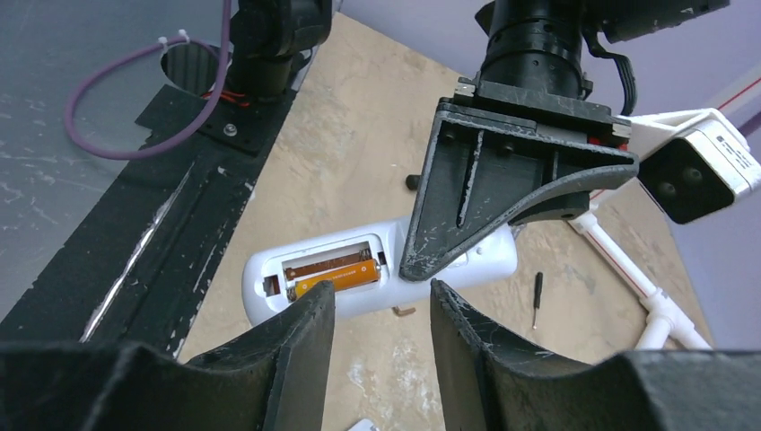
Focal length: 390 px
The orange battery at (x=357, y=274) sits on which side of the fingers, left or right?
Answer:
left
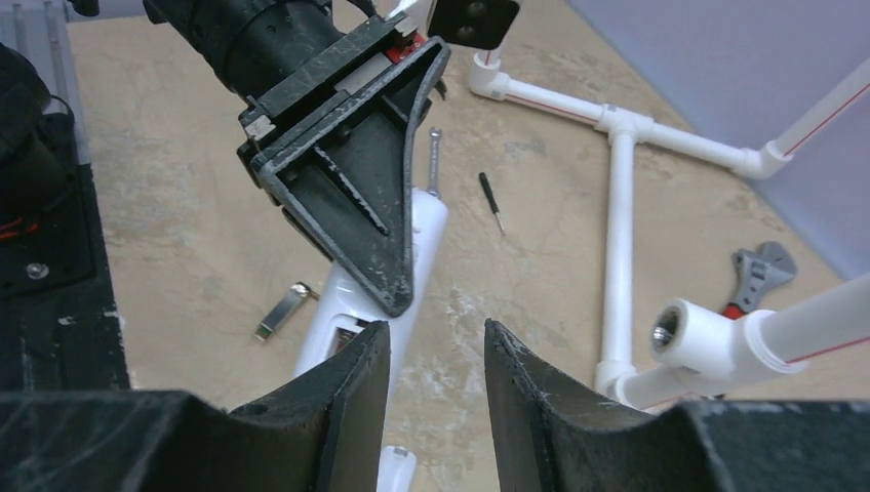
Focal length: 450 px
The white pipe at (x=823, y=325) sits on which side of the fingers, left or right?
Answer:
right
